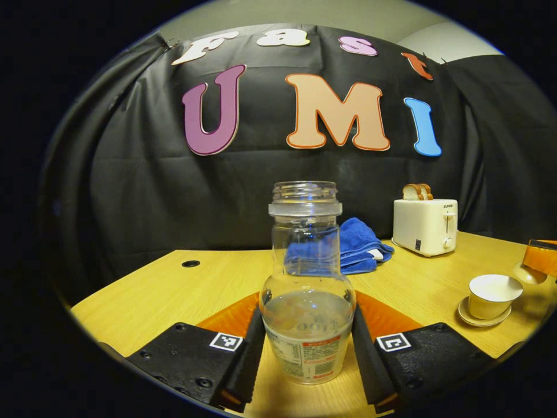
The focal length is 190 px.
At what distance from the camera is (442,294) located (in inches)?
7.12

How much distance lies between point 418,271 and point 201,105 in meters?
0.832

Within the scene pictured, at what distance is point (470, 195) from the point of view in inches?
18.21

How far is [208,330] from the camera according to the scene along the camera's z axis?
7.5cm

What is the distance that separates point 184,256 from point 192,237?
83 millimetres

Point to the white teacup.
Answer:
(492, 295)

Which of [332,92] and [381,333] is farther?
[332,92]

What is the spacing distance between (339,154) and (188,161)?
48.8 cm

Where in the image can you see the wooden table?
(170, 290)

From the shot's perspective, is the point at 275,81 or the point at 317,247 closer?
the point at 317,247

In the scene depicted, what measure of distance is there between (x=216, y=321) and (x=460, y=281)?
0.392 m

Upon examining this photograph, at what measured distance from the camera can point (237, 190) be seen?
548 millimetres

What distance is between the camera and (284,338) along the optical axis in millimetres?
84

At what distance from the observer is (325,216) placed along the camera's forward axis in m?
0.092

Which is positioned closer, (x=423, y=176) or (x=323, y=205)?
(x=323, y=205)

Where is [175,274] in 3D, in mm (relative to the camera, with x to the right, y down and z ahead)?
(-267, 179, 391)

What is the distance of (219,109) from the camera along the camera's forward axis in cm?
51.2

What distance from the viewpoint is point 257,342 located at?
0.082 meters

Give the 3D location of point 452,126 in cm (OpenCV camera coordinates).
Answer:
(71.6, -42.4, 44.9)
